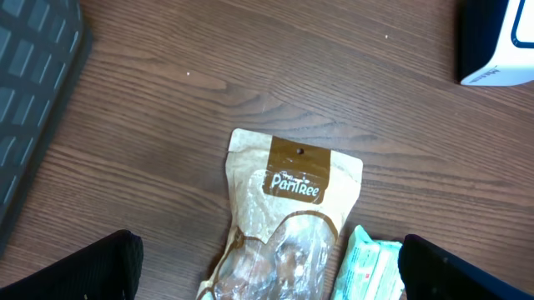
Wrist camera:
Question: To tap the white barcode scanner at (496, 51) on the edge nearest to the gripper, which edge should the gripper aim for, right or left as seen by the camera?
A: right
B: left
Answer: B

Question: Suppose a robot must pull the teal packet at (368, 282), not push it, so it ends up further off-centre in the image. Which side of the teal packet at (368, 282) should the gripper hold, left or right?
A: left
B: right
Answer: B

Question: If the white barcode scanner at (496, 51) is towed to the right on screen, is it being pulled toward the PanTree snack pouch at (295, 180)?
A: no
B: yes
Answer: A

